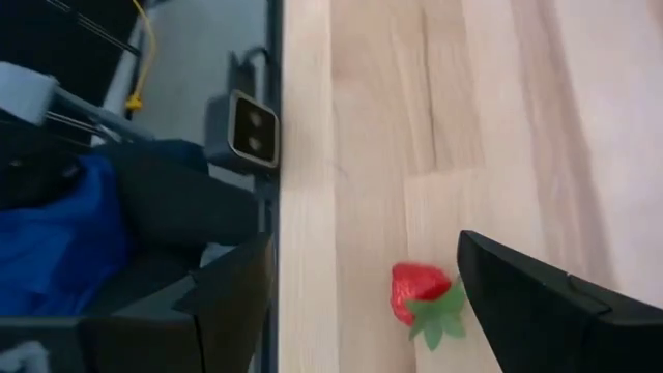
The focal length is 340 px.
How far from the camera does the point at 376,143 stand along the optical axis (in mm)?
218

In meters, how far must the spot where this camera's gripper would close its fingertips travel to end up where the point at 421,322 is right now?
0.074

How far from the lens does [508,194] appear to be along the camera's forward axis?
0.176 metres

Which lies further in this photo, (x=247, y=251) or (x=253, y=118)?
(x=253, y=118)

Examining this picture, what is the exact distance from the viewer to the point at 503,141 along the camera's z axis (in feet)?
0.598

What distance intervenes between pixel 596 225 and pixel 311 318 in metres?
0.163

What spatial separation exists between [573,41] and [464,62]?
2.14 inches

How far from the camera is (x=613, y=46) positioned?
0.167 meters

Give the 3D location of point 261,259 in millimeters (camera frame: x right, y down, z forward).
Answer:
(-19, 19, 90)

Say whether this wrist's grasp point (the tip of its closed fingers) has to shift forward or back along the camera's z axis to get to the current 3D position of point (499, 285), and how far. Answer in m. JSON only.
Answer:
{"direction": "back", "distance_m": 0.027}

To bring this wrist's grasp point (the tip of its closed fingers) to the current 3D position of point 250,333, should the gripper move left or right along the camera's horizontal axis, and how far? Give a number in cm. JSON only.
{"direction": "left", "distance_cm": 3.1}

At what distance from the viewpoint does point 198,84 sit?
5.440 feet

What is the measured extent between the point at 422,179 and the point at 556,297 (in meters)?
0.137

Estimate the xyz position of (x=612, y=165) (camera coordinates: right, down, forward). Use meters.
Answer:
(0.133, -0.011, 0.158)

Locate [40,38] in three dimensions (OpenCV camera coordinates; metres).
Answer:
(-1.426, -0.734, 1.624)

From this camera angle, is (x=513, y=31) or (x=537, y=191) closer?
(x=537, y=191)

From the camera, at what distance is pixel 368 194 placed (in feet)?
0.699

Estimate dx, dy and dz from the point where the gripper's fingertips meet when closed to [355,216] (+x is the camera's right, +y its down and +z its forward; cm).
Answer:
(0.4, -0.1, 10.5)

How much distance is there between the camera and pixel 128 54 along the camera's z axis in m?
2.000

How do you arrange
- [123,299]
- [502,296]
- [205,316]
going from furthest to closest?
[123,299] → [502,296] → [205,316]

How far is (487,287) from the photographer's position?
0.088m

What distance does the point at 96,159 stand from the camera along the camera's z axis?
2.021 feet

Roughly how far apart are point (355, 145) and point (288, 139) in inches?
2.23

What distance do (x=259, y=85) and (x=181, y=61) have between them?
5.838 ft

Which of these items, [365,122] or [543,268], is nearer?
[543,268]

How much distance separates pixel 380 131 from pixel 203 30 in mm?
1849

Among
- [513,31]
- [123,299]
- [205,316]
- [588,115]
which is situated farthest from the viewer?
[123,299]
